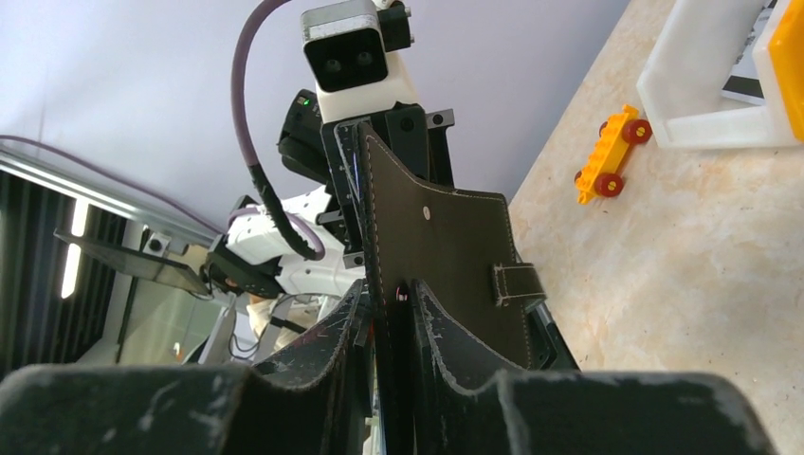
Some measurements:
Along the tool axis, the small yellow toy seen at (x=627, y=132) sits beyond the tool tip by 11.3 inches.
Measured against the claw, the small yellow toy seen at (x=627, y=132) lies right.
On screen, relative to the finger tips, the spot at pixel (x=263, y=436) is lower.
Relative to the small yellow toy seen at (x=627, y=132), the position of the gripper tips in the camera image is lower.
